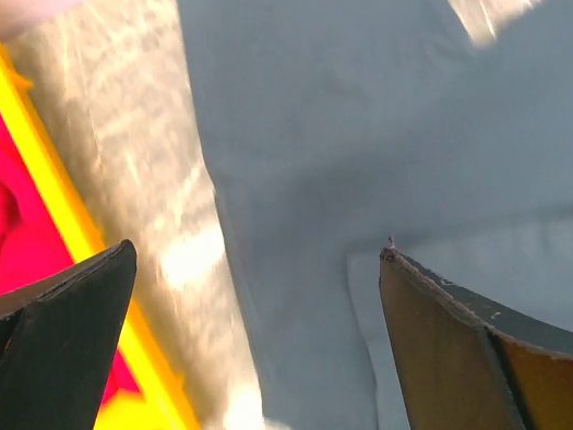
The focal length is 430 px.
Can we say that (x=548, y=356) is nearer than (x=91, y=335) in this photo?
Yes

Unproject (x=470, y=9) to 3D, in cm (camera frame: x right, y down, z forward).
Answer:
(14.4, -16.1, 33.3)

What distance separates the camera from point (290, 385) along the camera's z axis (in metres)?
0.327

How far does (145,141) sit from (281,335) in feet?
0.597

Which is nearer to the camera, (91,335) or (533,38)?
(91,335)

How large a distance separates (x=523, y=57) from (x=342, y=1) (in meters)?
0.148

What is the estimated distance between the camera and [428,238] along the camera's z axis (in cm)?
33.1

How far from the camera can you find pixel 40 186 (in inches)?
10.22

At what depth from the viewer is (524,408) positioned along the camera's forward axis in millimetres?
65

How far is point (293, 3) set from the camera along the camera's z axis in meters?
0.329

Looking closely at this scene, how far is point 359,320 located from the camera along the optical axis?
12.95 inches

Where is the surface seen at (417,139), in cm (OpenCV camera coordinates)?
(10.1, -5.9, 33.1)

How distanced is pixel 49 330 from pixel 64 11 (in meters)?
0.321

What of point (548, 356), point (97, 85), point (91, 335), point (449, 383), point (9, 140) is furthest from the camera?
point (97, 85)

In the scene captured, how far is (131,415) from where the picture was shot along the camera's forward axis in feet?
1.056

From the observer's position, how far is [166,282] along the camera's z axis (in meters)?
0.325

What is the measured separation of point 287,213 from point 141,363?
0.478 ft

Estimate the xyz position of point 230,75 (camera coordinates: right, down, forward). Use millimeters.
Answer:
(-43, -108, 327)

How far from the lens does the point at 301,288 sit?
328mm

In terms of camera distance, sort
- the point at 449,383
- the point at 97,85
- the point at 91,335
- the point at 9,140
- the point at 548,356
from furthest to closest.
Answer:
the point at 97,85 → the point at 9,140 → the point at 91,335 → the point at 449,383 → the point at 548,356

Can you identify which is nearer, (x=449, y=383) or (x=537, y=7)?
(x=449, y=383)

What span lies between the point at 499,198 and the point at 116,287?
0.298 meters

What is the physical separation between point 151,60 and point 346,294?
0.236m
